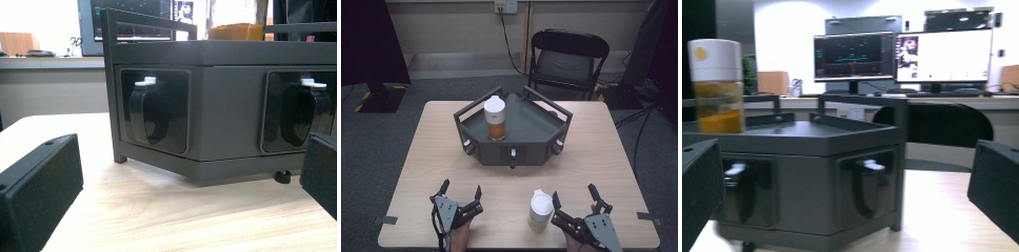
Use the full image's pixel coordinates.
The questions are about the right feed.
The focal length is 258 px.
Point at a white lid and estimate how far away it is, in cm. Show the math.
Location: (715, 61)
Edges: (715, 39), (715, 80)
Span in the image = 80 - 39 = 41 px
Real span ~ 4.0 cm
Distance = focal length * real span / span in the image = 258 * 4.0 / 41 = 25.2 cm
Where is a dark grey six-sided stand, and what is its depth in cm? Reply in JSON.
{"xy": [808, 172], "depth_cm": 21.7}
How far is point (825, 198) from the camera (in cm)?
21.6
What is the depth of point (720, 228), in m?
0.249
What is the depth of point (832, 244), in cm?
22.2
